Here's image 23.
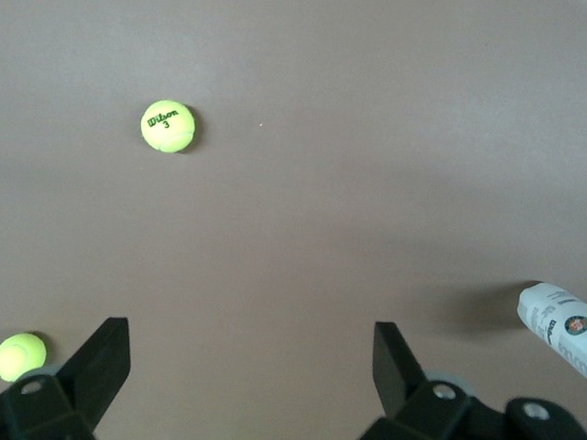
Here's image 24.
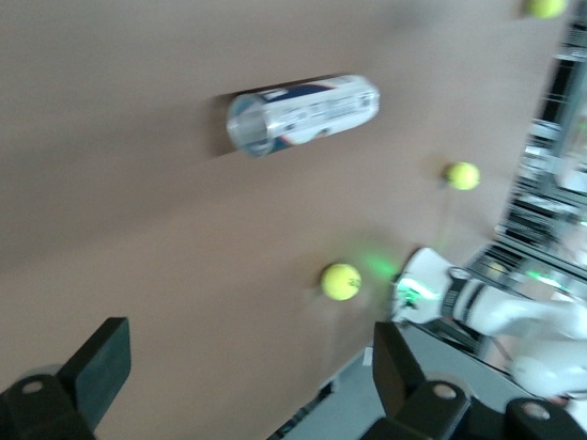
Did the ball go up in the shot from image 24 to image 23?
Yes

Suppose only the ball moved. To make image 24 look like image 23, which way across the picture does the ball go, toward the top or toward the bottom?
Toward the top

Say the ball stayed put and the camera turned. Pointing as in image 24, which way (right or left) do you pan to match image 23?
Right

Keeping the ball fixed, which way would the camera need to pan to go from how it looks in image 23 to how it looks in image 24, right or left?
Left

